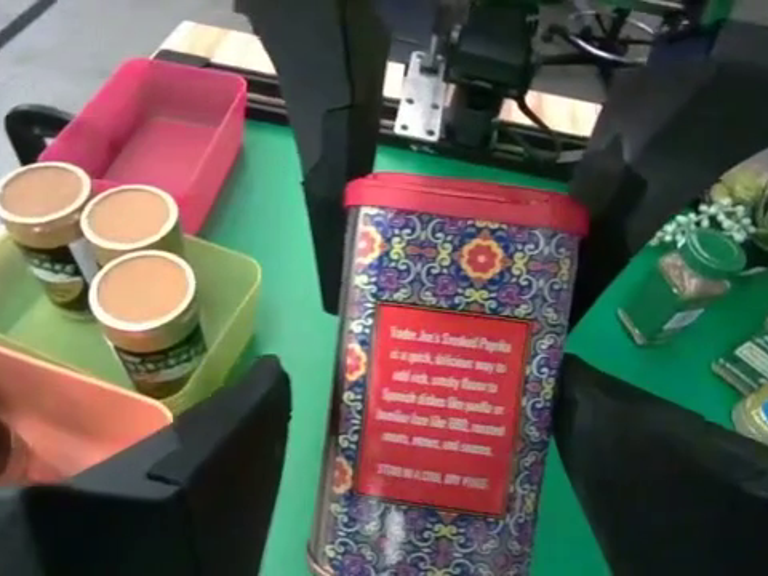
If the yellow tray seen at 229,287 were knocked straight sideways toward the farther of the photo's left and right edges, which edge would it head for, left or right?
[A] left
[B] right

[B]

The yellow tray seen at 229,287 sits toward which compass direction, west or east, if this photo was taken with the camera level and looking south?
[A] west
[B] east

[B]

